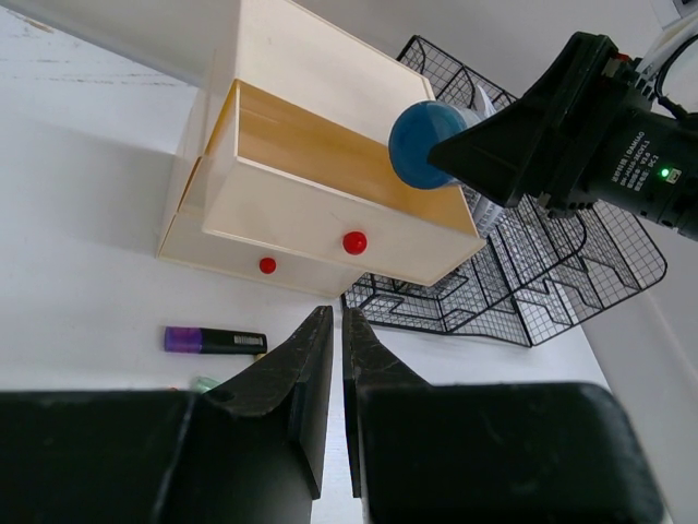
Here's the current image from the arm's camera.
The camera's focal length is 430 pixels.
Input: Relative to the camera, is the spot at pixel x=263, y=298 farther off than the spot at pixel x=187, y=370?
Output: Yes.
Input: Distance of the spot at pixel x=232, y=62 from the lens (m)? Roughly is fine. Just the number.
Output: 0.32
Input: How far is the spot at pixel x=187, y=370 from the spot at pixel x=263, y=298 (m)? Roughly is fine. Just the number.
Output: 0.13
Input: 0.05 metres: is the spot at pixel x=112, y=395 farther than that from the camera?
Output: No.
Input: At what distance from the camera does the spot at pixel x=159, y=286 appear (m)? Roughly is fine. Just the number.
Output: 0.44
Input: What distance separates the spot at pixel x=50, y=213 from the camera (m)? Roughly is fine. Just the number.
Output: 0.42
